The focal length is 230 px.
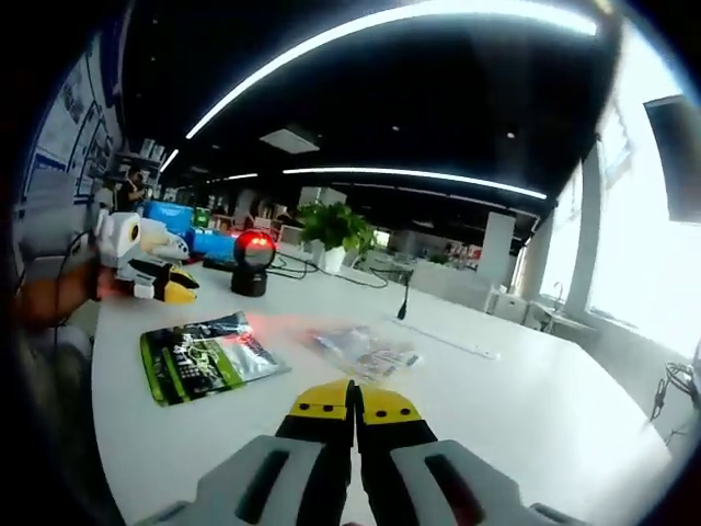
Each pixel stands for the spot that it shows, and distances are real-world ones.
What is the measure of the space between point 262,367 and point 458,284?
3.560 ft

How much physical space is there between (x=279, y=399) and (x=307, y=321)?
0.222m

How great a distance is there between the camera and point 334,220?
94.6 cm

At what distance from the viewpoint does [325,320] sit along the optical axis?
1.420ft

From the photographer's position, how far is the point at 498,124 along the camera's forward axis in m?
2.063

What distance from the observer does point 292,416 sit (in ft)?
0.228

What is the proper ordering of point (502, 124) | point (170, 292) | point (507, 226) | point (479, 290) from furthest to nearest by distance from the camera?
point (507, 226)
point (502, 124)
point (479, 290)
point (170, 292)

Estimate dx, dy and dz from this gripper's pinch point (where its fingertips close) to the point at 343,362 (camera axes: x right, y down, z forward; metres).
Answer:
(-0.039, 0.069, 0.168)

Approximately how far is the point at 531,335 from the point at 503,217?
483.9 centimetres

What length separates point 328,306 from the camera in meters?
0.530

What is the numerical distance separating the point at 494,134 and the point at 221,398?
3.372m

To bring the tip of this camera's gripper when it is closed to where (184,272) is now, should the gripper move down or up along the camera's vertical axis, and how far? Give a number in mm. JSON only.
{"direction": "up", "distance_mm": 52}

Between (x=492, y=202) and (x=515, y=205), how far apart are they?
0.525 metres

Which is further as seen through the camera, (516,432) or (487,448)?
(516,432)

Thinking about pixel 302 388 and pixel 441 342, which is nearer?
pixel 302 388

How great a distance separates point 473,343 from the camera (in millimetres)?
486

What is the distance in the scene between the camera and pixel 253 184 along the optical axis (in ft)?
16.911

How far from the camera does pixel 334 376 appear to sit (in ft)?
0.842

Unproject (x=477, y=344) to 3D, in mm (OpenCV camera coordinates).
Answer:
(266, 175, 482)

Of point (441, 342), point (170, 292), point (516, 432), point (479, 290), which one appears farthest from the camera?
point (479, 290)

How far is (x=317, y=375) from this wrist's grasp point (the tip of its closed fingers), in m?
0.154

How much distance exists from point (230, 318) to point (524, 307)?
294.7 centimetres

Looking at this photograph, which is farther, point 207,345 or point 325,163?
point 325,163

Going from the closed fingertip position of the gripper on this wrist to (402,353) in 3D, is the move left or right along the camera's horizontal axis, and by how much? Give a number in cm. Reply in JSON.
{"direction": "right", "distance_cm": 5.3}

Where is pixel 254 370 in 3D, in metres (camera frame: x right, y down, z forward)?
(-0.115, 0.106, 0.208)

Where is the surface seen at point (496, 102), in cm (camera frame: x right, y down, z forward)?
(144.2, -182.7, 171.8)

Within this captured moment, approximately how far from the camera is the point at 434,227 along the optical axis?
503.0cm
